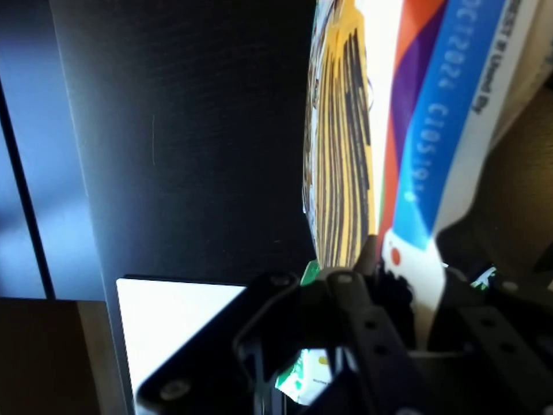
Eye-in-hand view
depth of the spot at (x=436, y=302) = 4.2 in
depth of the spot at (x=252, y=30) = 15.2 in
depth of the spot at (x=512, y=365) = 3.1 in
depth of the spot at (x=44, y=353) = 46.2 in
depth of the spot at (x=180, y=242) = 18.6 in
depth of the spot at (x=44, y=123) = 29.7 in
